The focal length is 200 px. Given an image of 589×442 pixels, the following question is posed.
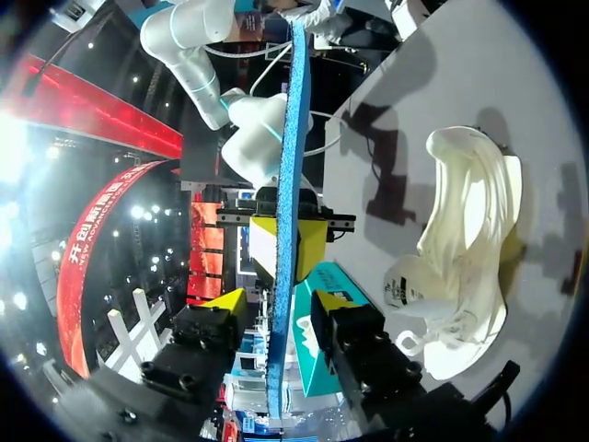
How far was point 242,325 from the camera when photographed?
8.5 centimetres

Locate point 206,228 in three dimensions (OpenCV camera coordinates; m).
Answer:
(-2.668, 0.271, 6.004)

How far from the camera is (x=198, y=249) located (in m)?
6.044

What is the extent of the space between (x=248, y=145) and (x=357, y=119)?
41.1 centimetres

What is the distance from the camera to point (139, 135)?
9.902 ft

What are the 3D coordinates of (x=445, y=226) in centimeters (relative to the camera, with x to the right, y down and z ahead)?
(16.6, 0.7, 15.6)

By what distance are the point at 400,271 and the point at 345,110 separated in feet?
2.213

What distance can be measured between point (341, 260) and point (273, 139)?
18.95 inches

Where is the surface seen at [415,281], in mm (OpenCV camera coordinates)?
(113, 54, 141)

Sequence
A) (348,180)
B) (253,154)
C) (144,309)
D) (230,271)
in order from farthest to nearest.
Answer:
(230,271)
(144,309)
(348,180)
(253,154)

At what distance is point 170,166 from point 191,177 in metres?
3.842

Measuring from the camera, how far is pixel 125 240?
3688 millimetres

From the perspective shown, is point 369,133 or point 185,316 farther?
point 369,133

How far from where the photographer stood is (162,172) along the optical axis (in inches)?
188.69

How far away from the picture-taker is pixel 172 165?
4.957 meters

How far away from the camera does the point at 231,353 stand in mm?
68

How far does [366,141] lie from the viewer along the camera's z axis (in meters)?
0.481

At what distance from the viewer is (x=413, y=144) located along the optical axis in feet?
0.953

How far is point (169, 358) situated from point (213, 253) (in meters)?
6.638

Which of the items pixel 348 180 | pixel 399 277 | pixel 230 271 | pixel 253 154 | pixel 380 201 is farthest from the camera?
pixel 230 271

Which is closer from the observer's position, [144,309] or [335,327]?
[335,327]

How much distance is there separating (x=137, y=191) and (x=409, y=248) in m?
5.619

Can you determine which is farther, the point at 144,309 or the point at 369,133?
the point at 144,309
